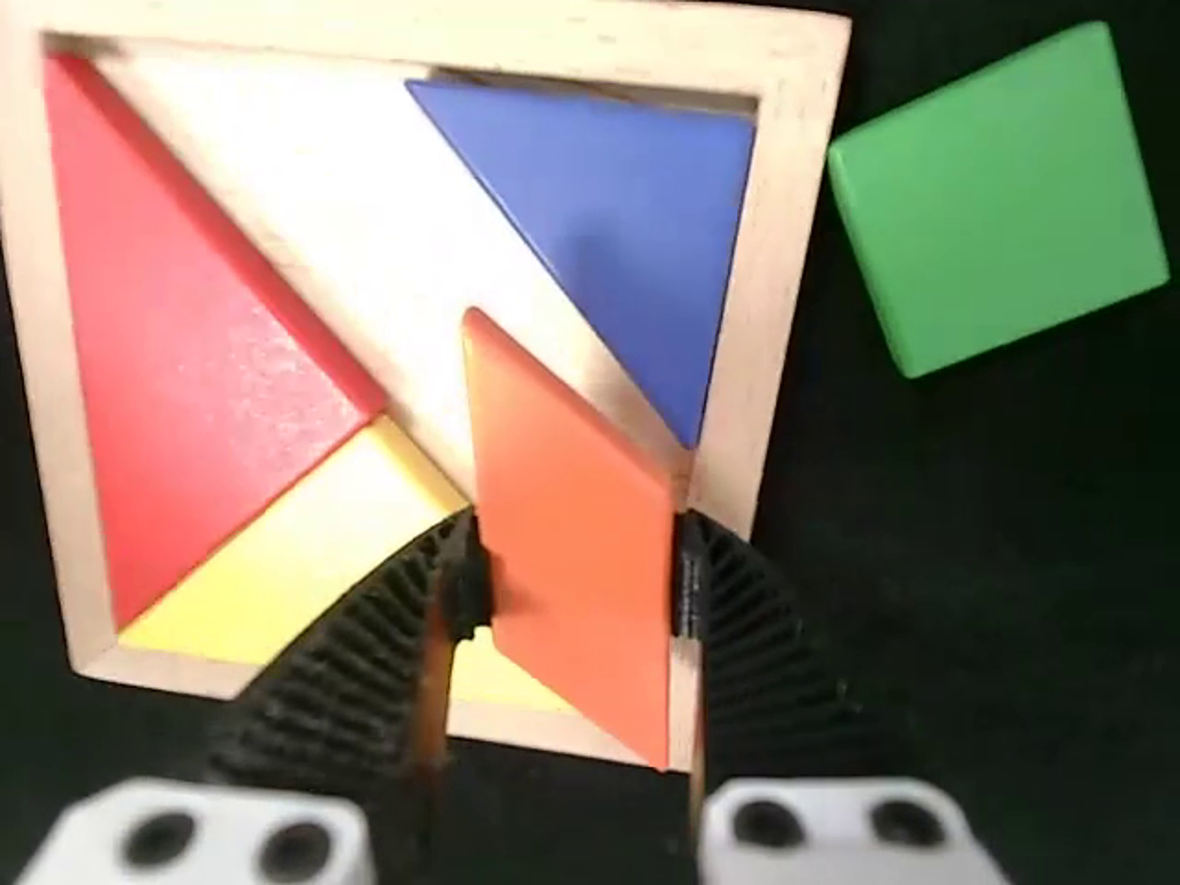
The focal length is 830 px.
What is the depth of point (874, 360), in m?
0.128
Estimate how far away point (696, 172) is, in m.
0.114
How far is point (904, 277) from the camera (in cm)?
11.4
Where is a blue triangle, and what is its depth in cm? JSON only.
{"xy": [609, 205], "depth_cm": 11.7}
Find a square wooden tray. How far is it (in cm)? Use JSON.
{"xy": [784, 277], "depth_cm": 11.8}
